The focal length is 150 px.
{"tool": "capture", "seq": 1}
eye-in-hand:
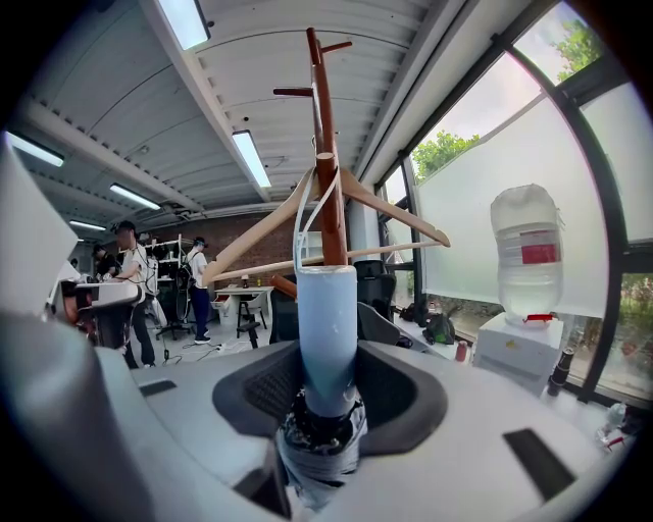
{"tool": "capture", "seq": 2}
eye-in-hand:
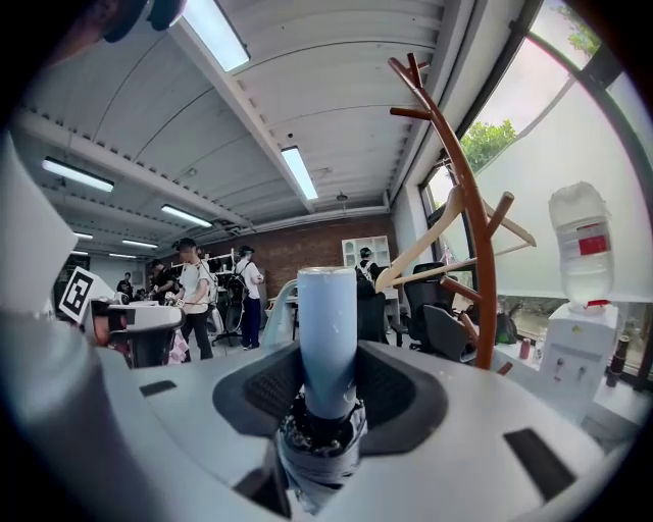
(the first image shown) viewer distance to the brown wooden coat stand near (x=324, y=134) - 0.18 m
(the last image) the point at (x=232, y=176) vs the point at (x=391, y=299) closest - The point at (x=232, y=176)
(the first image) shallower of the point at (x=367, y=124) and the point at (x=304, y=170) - The point at (x=367, y=124)
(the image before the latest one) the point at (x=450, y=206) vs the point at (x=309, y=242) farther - The point at (x=309, y=242)
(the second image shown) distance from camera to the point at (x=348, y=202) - 3.67 m
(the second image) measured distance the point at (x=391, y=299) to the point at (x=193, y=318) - 3.30 m
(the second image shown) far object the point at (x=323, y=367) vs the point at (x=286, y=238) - The point at (x=286, y=238)
